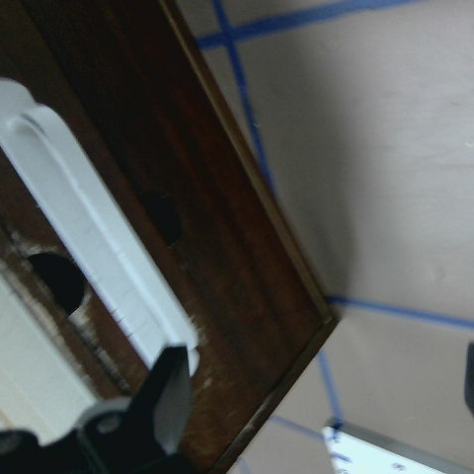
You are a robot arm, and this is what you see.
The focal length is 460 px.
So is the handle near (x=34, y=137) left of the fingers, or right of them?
Left.
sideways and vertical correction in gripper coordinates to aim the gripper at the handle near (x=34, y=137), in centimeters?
Left 14.9 cm and up 7.1 cm.
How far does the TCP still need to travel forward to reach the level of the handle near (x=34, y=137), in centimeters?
9.4 cm.
